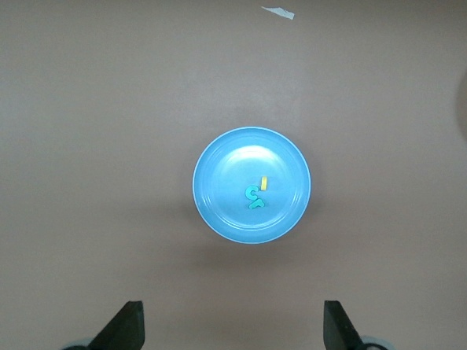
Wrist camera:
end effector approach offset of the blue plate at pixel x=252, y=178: 36.8 cm
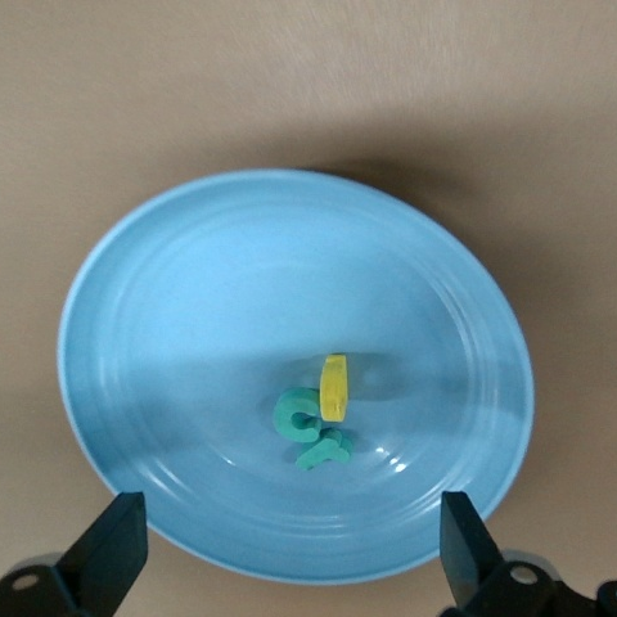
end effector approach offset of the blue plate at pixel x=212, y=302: 5.1 cm
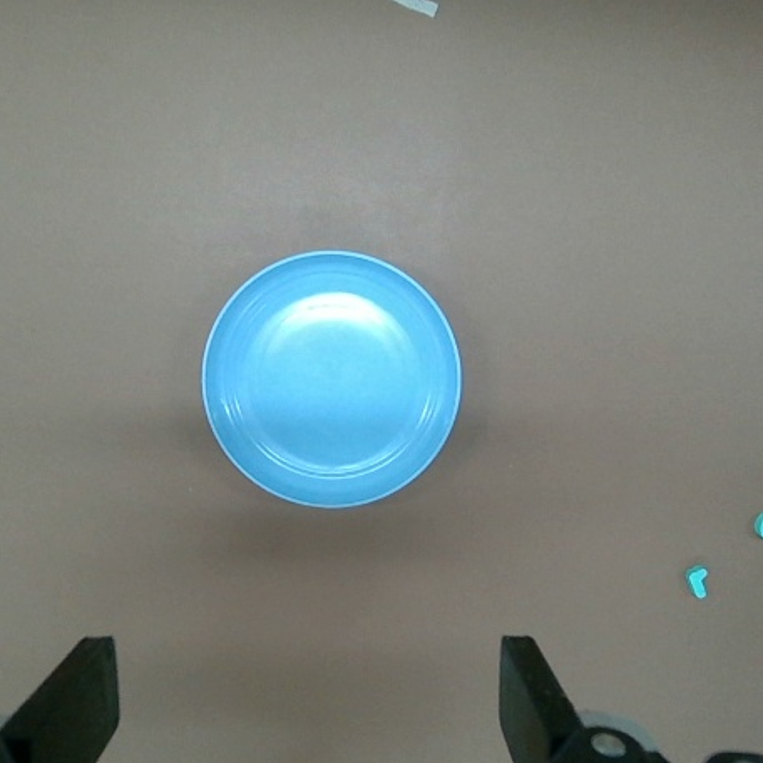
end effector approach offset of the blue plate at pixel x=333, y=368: 35.4 cm
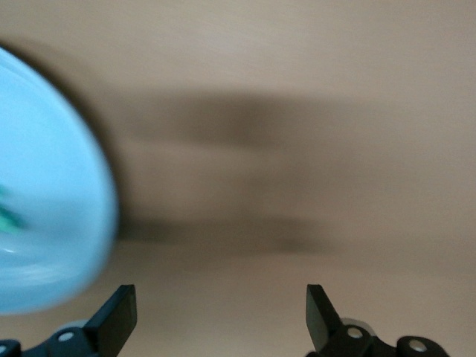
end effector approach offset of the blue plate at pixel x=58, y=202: 4.2 cm
